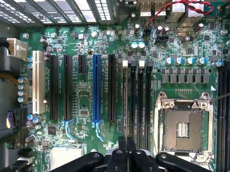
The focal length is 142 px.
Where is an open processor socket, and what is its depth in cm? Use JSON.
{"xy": [182, 126], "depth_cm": 18.8}
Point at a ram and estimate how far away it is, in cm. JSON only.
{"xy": [124, 100], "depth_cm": 19.1}
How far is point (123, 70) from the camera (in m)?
0.190
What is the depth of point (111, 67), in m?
0.189
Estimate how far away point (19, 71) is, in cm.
20.5
